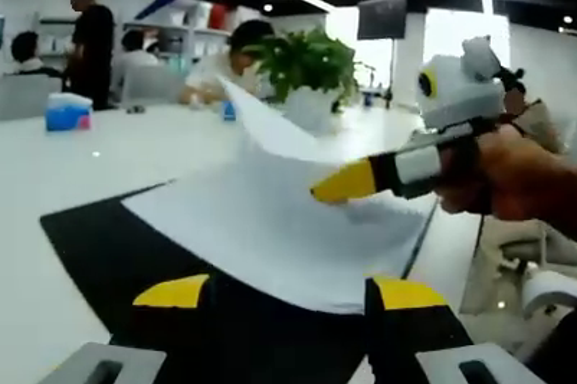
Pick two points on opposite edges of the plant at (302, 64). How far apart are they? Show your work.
Real size ~ 27.5 cm
Endpoints: (259, 71), (353, 57)
Size in the image = sqrt((353 - 259)**2 + (71 - 57)**2) = 95 px
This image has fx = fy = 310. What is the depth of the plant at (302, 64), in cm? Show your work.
Depth = focal length * real size / size in the image = 310 * 27.5 / 95 = 89.7 cm
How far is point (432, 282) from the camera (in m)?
0.218
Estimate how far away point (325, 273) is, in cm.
22.8
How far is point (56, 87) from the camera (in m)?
1.641
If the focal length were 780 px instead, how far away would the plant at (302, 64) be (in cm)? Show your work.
Depth = focal length * real size / size in the image = 780 * 27.5 / 95 = 225.8 cm
